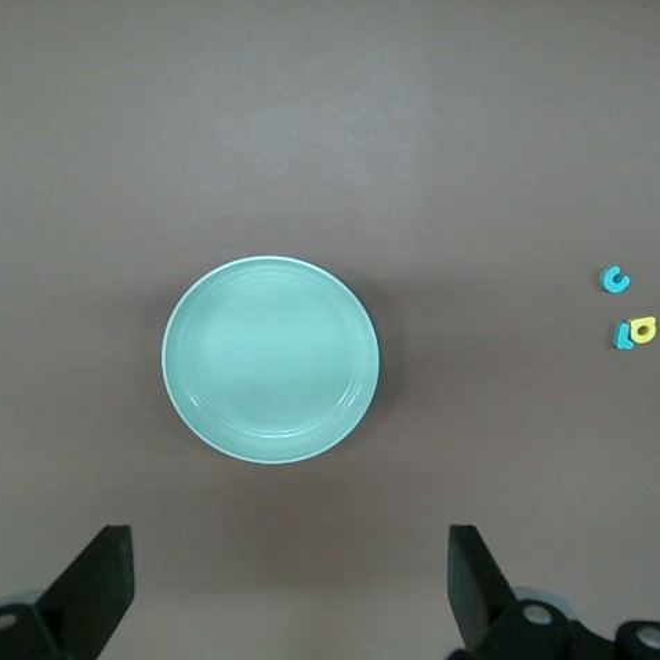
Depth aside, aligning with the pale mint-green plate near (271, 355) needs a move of 42 millimetres left and 12 millimetres up.
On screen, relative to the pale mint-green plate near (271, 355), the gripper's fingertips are lower.
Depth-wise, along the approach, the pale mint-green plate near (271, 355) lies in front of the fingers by 347 millimetres.
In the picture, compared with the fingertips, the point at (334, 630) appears lower.
